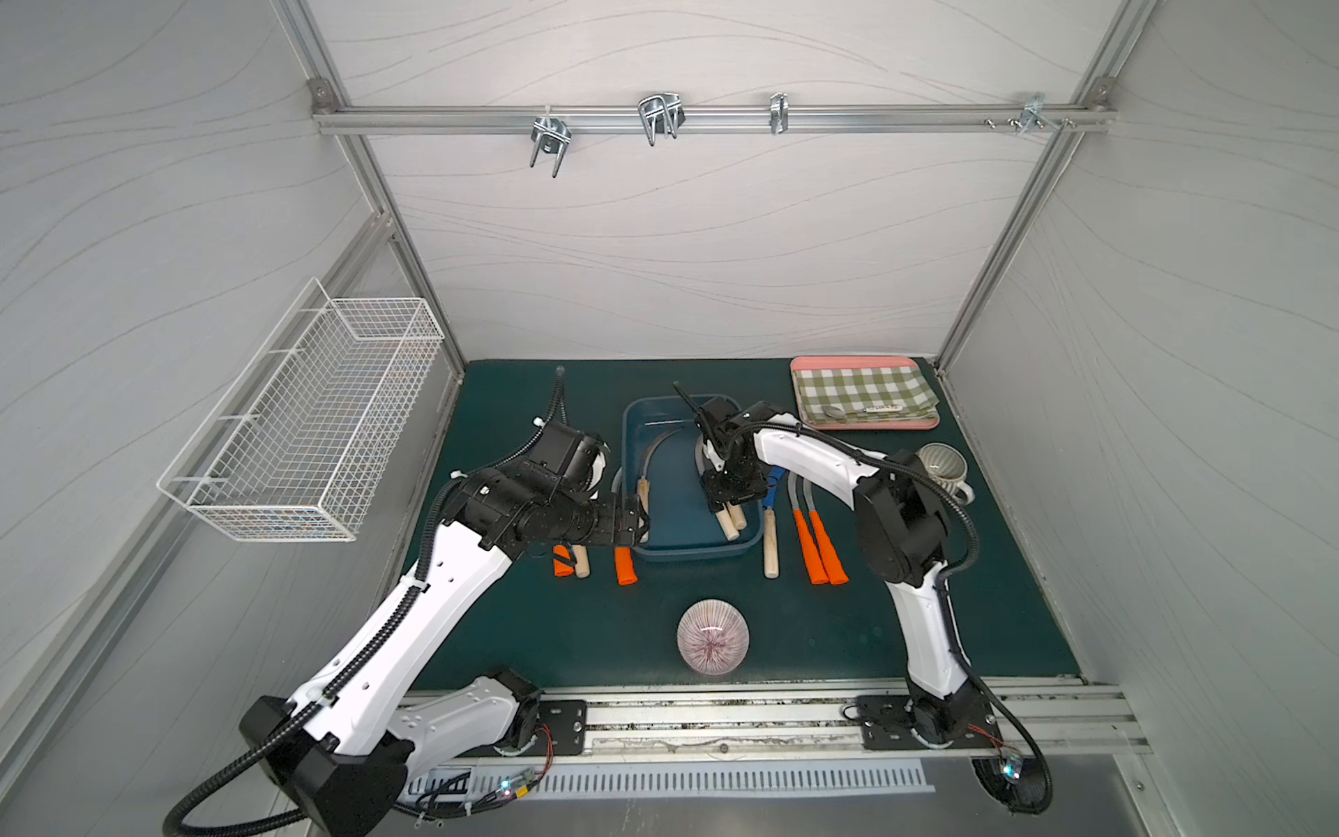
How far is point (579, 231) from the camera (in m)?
0.99
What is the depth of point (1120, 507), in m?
0.78
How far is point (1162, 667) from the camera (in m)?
0.72
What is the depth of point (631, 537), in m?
0.63
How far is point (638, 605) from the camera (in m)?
0.89
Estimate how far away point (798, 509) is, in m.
0.98
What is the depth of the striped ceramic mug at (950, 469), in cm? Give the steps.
Real size ≈ 12.3 cm
Edge pixels: (926, 445), (974, 493)
Size in pixels = √((974 - 926)² + (493 - 445)²) = 68 px
Focal length ≈ 510 px
Depth = focal length × real size / size in pixels = 510 × 12.3 / 68 = 92.2 cm
